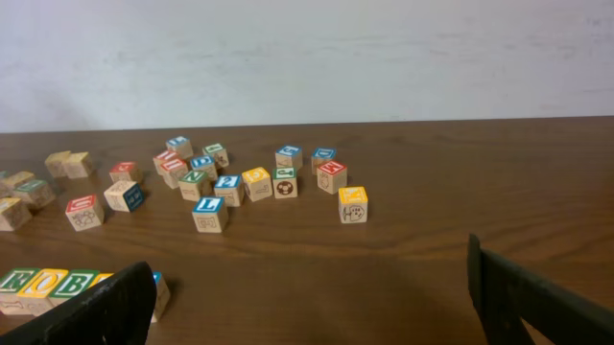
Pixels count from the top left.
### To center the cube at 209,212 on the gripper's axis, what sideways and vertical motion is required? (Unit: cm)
10.7 centimeters left, 11.4 centimeters down

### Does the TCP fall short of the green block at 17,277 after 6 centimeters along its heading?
yes

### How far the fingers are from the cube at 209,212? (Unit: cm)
~27.3 centimeters

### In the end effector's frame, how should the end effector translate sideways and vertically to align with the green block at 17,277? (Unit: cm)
26.4 centimeters left, 13.5 centimeters down

